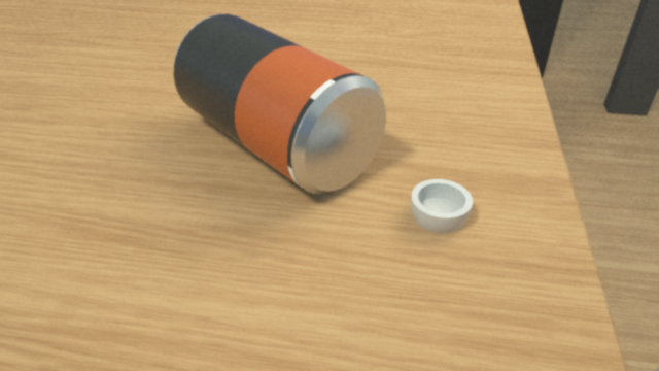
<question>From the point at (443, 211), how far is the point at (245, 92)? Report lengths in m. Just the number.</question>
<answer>0.119</answer>
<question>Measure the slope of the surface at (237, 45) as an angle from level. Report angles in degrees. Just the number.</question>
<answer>20</answer>
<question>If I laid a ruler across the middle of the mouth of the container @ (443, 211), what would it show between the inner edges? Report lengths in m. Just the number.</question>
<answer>0.024</answer>
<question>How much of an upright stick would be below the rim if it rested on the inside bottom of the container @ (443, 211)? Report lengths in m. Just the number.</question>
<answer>0.009</answer>
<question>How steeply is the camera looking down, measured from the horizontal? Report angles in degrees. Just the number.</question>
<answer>39</answer>
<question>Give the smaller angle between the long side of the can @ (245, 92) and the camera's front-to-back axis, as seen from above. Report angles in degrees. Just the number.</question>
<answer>42</answer>
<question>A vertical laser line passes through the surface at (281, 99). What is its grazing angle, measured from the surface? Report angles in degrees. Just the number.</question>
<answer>45</answer>
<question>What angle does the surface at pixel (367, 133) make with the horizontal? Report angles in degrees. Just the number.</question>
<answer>90</answer>
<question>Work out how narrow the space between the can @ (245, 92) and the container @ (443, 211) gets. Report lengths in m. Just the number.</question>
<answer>0.032</answer>
